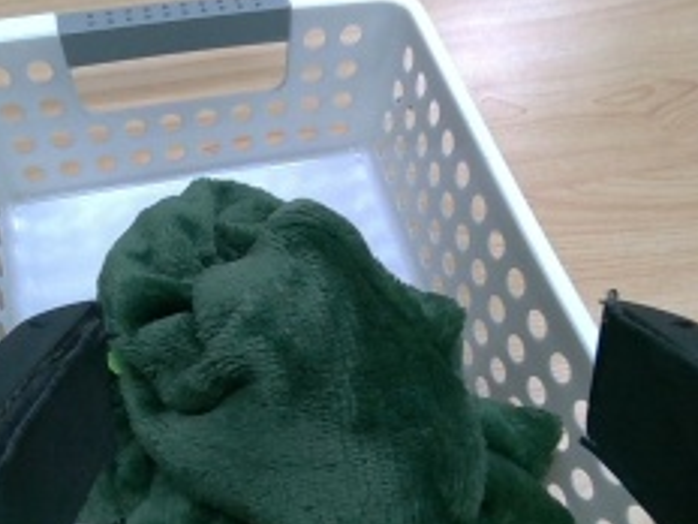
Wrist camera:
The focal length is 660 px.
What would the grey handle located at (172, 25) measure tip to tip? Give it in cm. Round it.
About 8 cm
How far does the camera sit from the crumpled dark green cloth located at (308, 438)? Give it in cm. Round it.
About 14 cm
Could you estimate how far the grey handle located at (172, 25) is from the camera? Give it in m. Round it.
About 0.22 m
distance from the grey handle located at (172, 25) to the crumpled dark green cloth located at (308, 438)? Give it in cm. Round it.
About 16 cm
